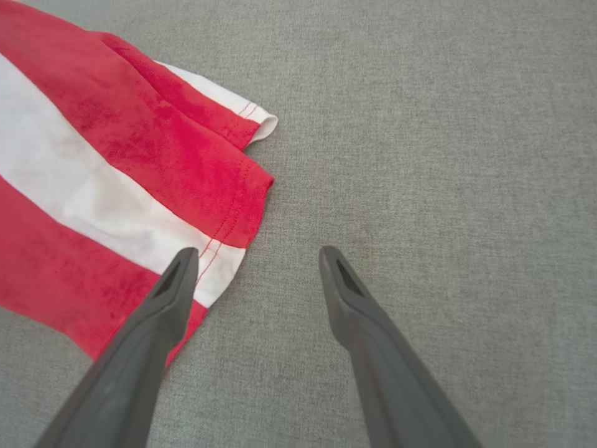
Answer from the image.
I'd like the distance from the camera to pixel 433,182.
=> 14.7 cm.
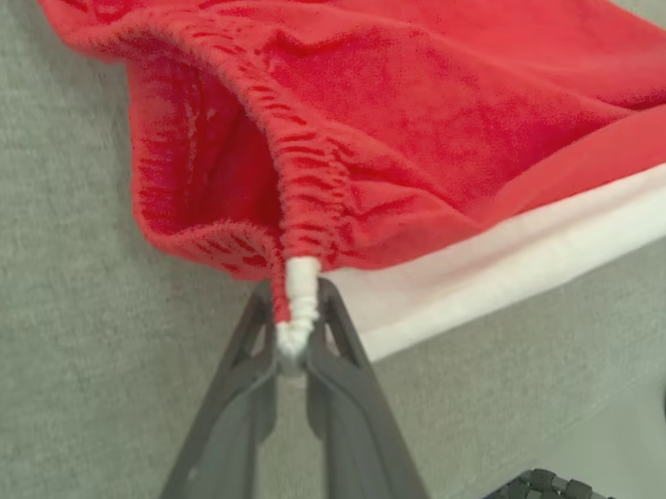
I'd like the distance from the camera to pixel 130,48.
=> 11.4 cm.
